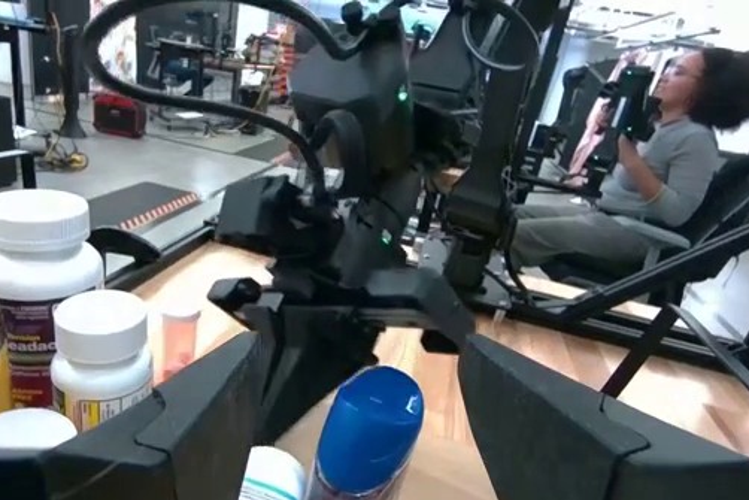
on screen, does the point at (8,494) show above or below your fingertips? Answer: below
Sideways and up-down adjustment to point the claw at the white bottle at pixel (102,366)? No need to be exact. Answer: 12 cm left and 7 cm down
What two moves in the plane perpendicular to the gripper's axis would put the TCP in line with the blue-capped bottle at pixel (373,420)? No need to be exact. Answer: 1 cm right and 7 cm down
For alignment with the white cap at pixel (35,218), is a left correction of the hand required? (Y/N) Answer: Y
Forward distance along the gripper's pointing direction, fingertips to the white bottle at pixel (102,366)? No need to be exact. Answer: ~11 cm
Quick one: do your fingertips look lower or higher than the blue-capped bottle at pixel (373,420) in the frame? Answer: higher
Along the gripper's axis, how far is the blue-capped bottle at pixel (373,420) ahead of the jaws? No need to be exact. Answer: ~7 cm
